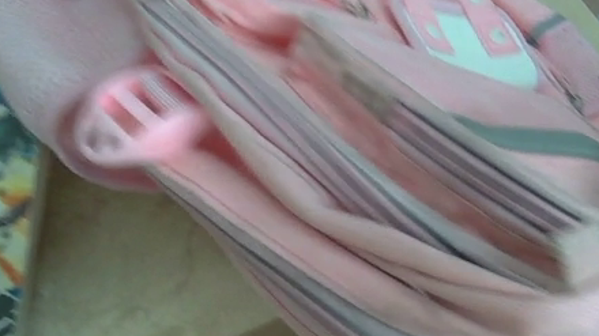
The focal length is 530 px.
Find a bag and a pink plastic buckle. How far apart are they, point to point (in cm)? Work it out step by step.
Bag: pixel (422, 163), depth ≈ 14.8 cm
Pink plastic buckle: pixel (140, 121), depth ≈ 15.0 cm
Gap in the image plane ≈ 8.1 cm
Depth gap = 15.0 - 14.8 = 0.2 cm
Total distance = √(gap in the image plane² + depth gap²) = √(8.1² + 0.2²) = 8.1 cm
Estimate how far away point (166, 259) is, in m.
0.27
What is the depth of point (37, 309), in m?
0.24
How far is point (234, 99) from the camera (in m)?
0.15
